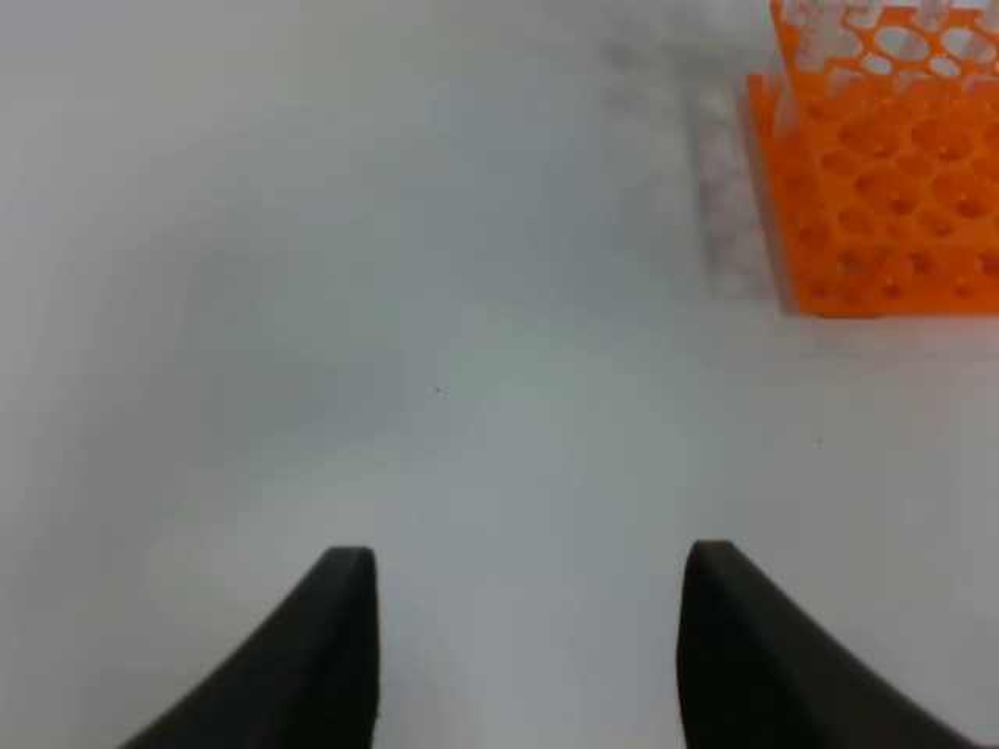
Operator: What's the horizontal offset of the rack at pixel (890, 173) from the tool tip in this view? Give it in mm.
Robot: That's 178 millimetres to the right.
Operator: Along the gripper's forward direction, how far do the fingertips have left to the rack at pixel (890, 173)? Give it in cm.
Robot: It's 34.7 centimetres.
